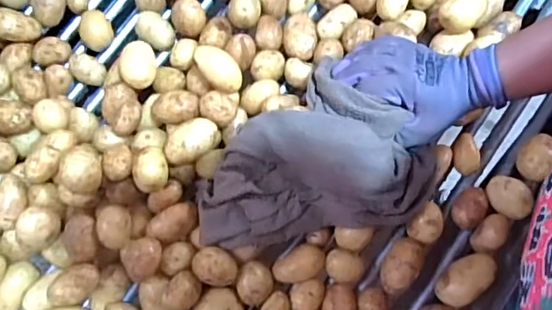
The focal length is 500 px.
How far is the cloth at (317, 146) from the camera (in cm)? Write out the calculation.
Opposite edges: (198, 186), (432, 186)
Physical size ≈ 22.9 cm
Apparent size = 432 - 198 = 234 px
Depth = focal length × physical size / apparent size = 500 × 22.9 / 234 = 48.9 cm
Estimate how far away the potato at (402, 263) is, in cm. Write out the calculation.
Opposite edges: (415, 240), (387, 293)
Physical size ≈ 6.0 cm
Apparent size = √((415 - 387)² + (293 - 240)²) = 60 px
Depth = focal length × physical size / apparent size = 500 × 6.0 / 60 = 50.0 cm
